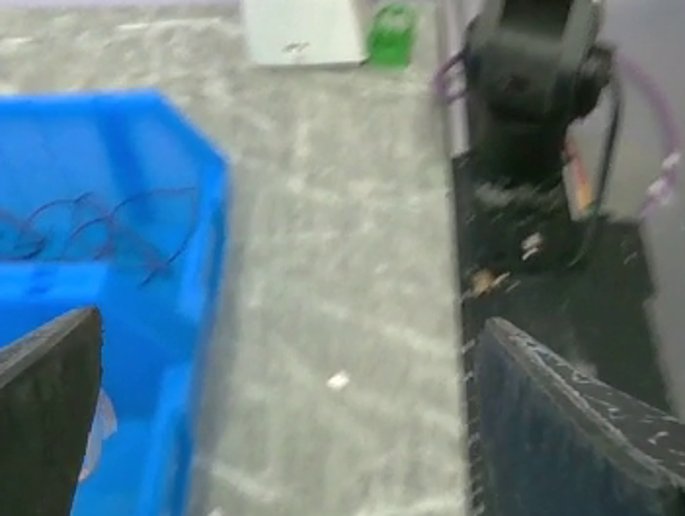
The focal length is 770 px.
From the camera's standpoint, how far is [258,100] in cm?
63.8

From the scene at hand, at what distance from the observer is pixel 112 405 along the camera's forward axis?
1.414ft

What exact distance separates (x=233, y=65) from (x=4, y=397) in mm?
603

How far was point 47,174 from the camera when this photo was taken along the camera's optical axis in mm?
505

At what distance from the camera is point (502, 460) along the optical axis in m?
0.132

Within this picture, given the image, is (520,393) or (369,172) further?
(369,172)

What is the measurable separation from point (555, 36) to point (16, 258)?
14.96 inches

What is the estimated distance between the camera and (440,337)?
477mm

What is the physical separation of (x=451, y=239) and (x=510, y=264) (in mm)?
48

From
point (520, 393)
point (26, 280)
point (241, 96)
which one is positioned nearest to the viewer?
point (520, 393)

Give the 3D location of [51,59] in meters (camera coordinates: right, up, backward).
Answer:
(-0.269, 0.183, -0.692)

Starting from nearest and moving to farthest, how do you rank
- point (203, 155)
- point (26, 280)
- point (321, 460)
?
point (26, 280), point (321, 460), point (203, 155)

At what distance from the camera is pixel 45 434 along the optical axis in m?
0.120

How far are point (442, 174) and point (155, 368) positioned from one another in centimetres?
27.0

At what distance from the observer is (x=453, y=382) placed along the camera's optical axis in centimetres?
45.5

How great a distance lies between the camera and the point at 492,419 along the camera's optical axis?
13.9 cm

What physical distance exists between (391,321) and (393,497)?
0.115 metres

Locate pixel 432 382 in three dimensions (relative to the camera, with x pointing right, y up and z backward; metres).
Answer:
(0.053, -0.073, -0.457)

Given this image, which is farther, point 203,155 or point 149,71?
point 149,71

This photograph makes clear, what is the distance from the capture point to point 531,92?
452 mm

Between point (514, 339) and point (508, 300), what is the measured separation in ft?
1.210

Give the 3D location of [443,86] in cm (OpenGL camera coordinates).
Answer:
(8.4, 14.3, -63.8)

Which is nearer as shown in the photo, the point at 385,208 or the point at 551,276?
the point at 551,276
